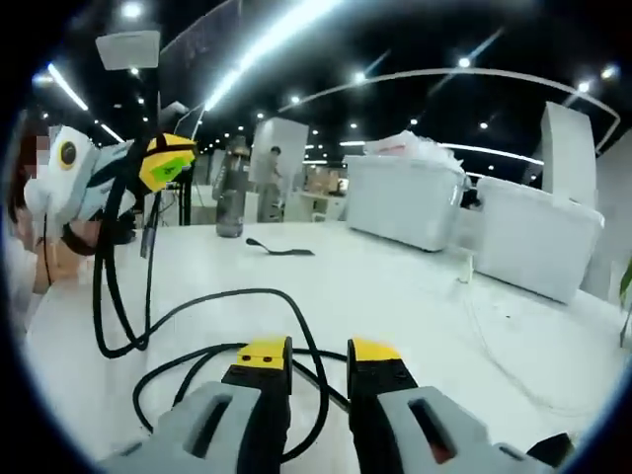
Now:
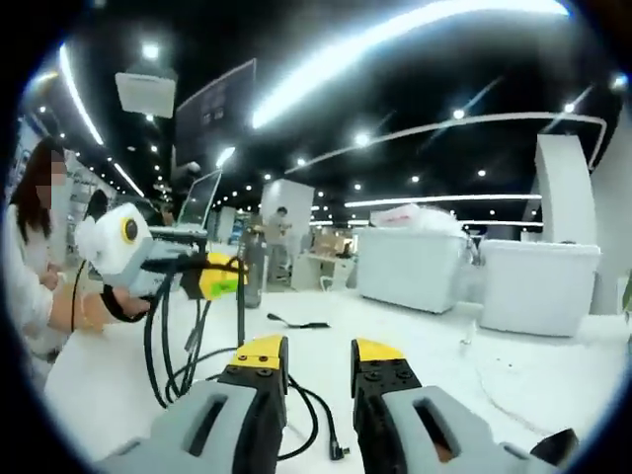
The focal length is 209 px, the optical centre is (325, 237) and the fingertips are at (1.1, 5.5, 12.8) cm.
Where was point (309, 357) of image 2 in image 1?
[287, 283]
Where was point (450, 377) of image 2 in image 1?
[443, 320]
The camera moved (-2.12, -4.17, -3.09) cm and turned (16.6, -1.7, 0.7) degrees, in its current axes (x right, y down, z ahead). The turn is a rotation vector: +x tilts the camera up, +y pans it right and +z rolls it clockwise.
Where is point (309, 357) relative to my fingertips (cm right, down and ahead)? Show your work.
Same point in image 1: (287, 283)
Lens distortion: large, but it has little effect on this depth
With the camera's turn undone = (287, 283) rotated by (-16.6, 1.7, -0.7) degrees = (290, 353)
Disparity in x = 290 - 309 = -19 px
Pixels from centre = 290 - 325 = -35 px
Depth = (focal length * move right - pixels from centre * move ahead) / disparity = (209 * (-2.12) - (-35) * (-3.09)) / (-19) = (-443.08 - 108.15) / (-19) = -551.23 / (-19) = 29.0 cm
Right of the camera ≈ -2.5 cm
Down from the camera ≈ 19.0 cm
Offset = (right, down, depth) - fingertips = (-2.5, 19.0, 29.0) - (1.1, 5.5, 12.8) = (-3.6, 13.5, 16.2) cm
Would the fingertips close on that exact spot? no
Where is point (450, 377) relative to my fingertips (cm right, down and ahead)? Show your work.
Same point in image 1: (443, 320)
Lens distortion: too large to triangulate
Estimated depth ≈ 21.8 cm
Right of the camera ≈ 18.9 cm
Down from the camera ≈ 21.1 cm
Offset = (right, down, depth) - fingertips = (18.9, 21.1, 21.8) - (1.1, 5.5, 12.8) = (17.8, 15.6, 9.0) cm
Would the fingertips close on that exact spot? no
